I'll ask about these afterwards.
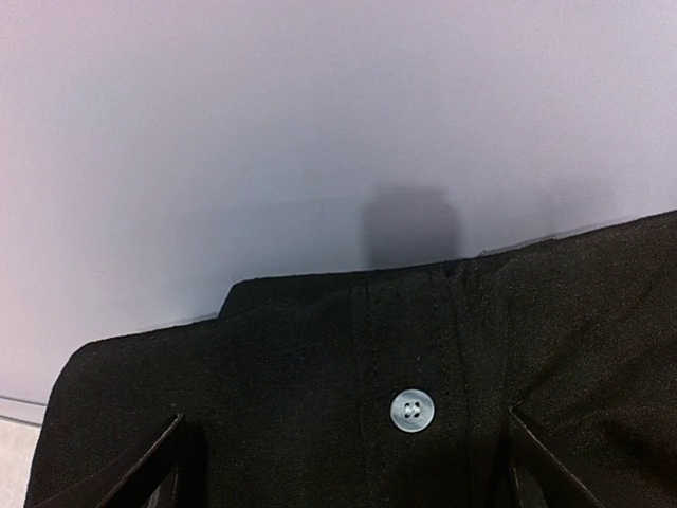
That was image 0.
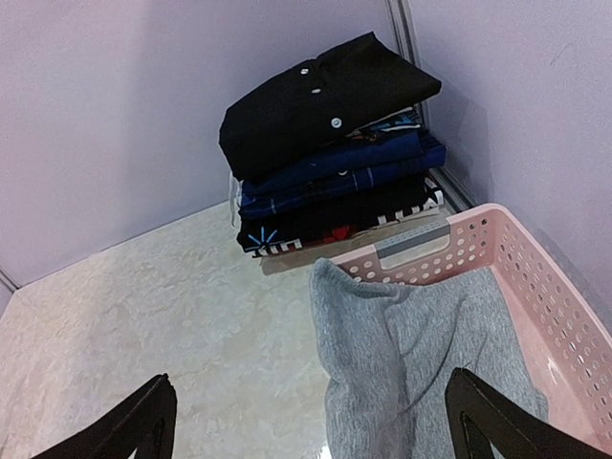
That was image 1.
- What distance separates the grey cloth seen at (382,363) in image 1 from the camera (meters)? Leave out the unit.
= 0.227
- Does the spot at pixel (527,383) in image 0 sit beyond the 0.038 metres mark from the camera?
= Yes
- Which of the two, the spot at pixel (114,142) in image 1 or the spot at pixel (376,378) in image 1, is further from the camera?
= spot at pixel (114,142) in image 1
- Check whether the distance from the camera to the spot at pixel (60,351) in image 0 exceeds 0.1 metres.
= Yes
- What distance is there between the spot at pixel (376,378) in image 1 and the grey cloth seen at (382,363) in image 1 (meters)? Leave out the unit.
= 0.016
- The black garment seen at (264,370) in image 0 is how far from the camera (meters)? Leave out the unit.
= 0.104
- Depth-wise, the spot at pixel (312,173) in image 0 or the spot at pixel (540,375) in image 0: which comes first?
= spot at pixel (540,375) in image 0
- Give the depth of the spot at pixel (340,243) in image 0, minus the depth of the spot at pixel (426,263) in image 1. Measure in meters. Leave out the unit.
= -0.177
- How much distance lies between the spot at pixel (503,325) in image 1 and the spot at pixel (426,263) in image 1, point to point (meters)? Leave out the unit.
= 0.105
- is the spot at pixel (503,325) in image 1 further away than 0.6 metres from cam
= No
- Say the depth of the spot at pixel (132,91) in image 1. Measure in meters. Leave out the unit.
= 0.487
